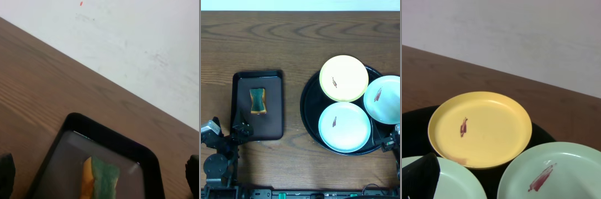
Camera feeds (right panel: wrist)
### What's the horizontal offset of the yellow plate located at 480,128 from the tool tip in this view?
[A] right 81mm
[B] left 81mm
[B]

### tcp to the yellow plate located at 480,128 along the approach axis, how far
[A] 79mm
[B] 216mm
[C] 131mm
[B]

